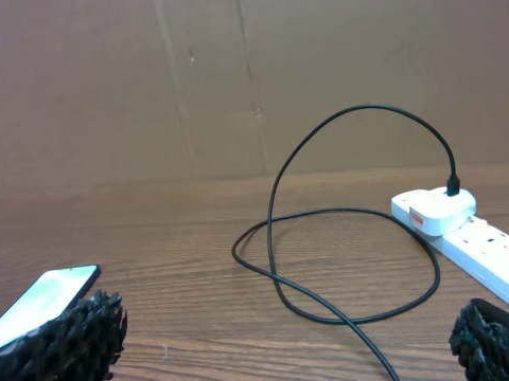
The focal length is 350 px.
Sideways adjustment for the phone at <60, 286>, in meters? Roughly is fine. Left 0.28 meters
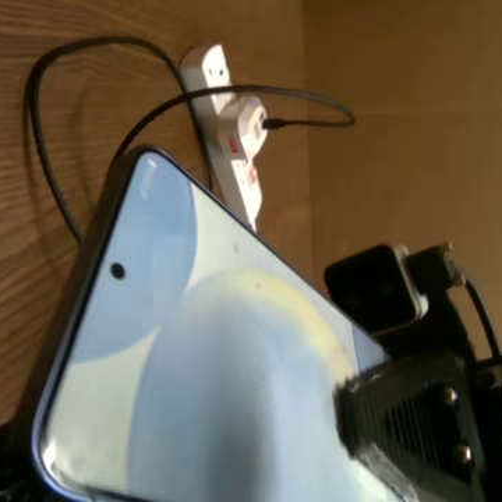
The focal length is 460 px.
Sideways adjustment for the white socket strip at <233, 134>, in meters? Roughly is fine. Left 0.06 meters
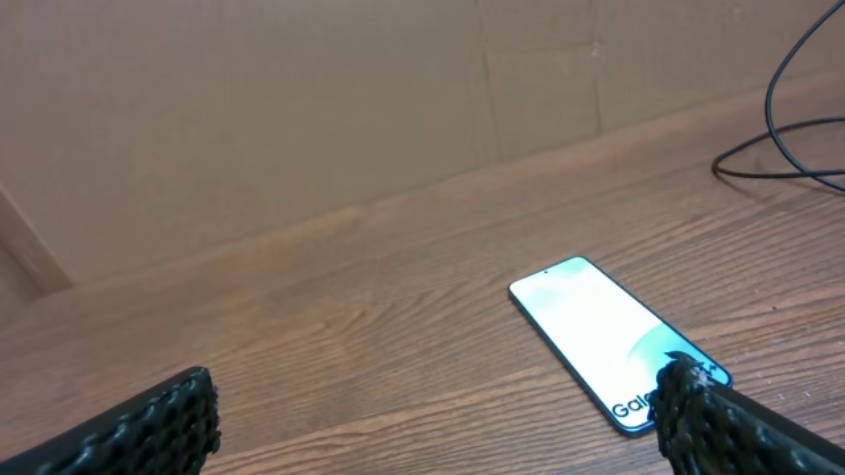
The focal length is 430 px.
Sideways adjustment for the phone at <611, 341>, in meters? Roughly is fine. Right 0.13 meters
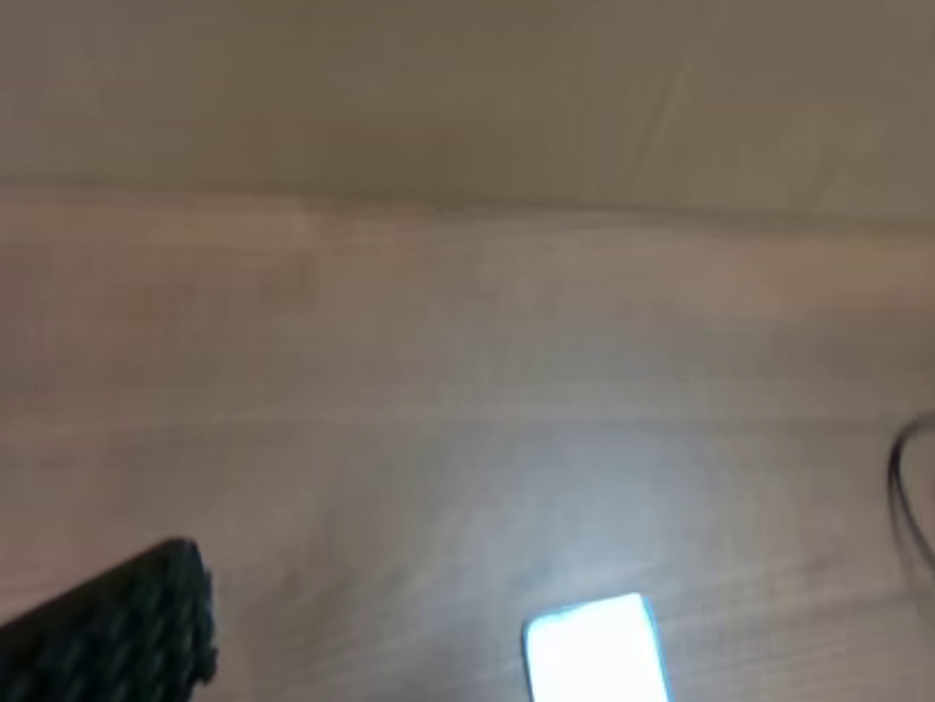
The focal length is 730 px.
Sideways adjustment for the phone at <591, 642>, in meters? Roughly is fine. Right 0.02 meters
